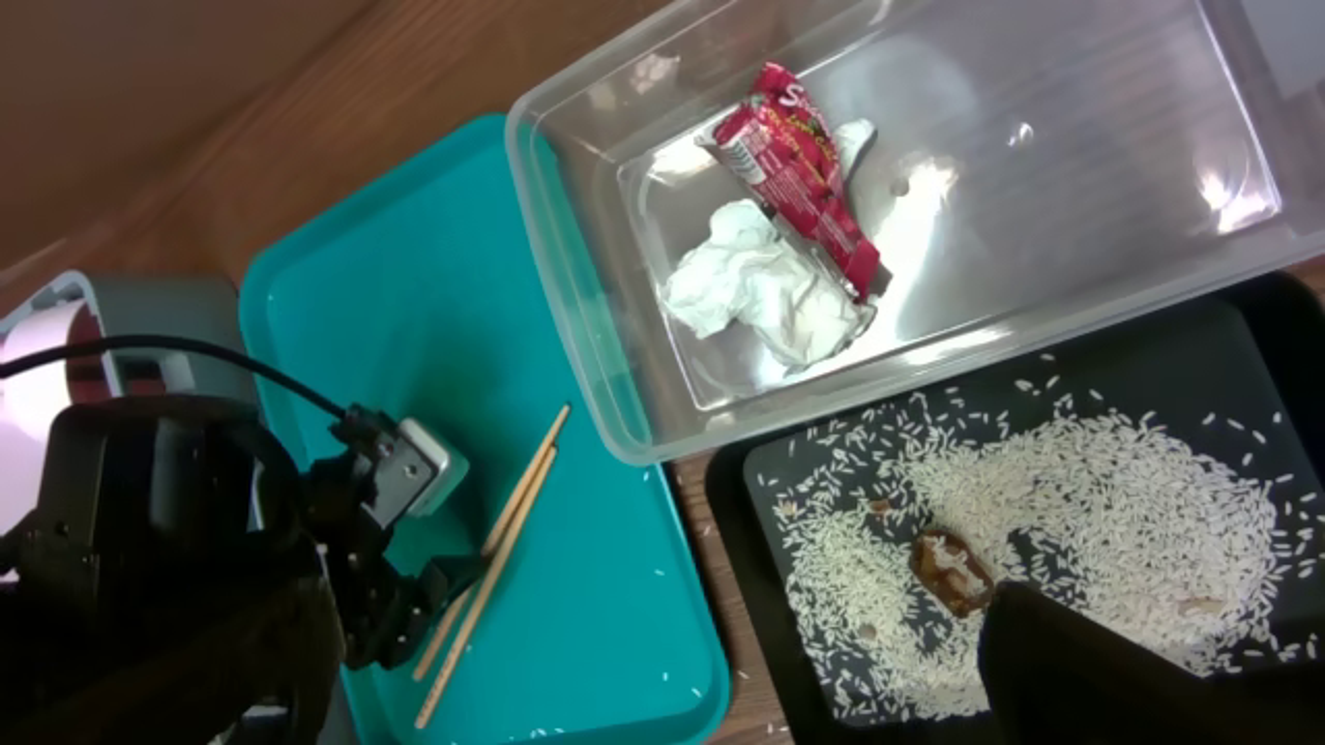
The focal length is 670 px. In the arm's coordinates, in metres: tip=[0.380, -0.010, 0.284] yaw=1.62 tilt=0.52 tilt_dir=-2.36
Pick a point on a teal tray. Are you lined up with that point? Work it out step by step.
Teal tray: pixel (394, 307)
Where the gripper would land: (850, 410)
Gap right in the image ≈ -0.317 m
Gap up in the image ≈ 0.060 m
Image right, in the arm's axes = (cos(yaw), sin(yaw)) = (cos(1.62), sin(1.62)) = (-0.049, 0.999)
Image up, in the arm's axes = (-sin(yaw), cos(yaw)) = (-0.999, -0.049)
Move = gap right * image right + gap up * image up = -0.317 * (-0.049, 0.999) + 0.060 * (-0.999, -0.049) = (-0.044, -0.320) m
Target = tip + move = (0.380, -0.010) + (-0.044, -0.320) = (0.336, -0.330) m
Length of the move = sqrt((-0.044)^2 + (-0.320)^2) = 0.323 m
Lined up (within 0.02 m)? 0.323 >= 0.02, so no
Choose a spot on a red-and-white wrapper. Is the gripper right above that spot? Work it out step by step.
Red-and-white wrapper: pixel (771, 143)
Where the gripper would land: (850, 410)
Gap right in the image ≈ -0.038 m
Gap up in the image ≈ 0.138 m
Image right, in the arm's axes = (cos(yaw), sin(yaw)) = (cos(1.62), sin(1.62)) = (-0.049, 0.999)
Image up, in the arm's axes = (-sin(yaw), cos(yaw)) = (-0.999, -0.049)
Move = gap right * image right + gap up * image up = -0.038 * (-0.049, 0.999) + 0.138 * (-0.999, -0.049) = (-0.136, -0.045) m
Target = tip + move = (0.380, -0.010) + (-0.136, -0.045) = (0.244, -0.055) m
Length of the move = sqrt((-0.136)^2 + (-0.045)^2) = 0.143 m
Lined up (within 0.02 m)? 0.143 >= 0.02, so no
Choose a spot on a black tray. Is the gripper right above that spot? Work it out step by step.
Black tray: pixel (1276, 307)
Where the gripper would land: (850, 410)
Gap right in the image ≈ 0.179 m
Gap up in the image ≈ 0.054 m
Image right, in the arm's axes = (cos(yaw), sin(yaw)) = (cos(1.62), sin(1.62)) = (-0.049, 0.999)
Image up, in the arm's axes = (-sin(yaw), cos(yaw)) = (-0.999, -0.049)
Move = gap right * image right + gap up * image up = 0.179 * (-0.049, 0.999) + 0.054 * (-0.999, -0.049) = (-0.063, 0.176) m
Target = tip + move = (0.380, -0.010) + (-0.063, 0.176) = (0.317, 0.166) m
Length of the move = sqrt((-0.063)^2 + 0.176^2) = 0.187 m
Lined up (within 0.02 m)? 0.187 >= 0.02, so no
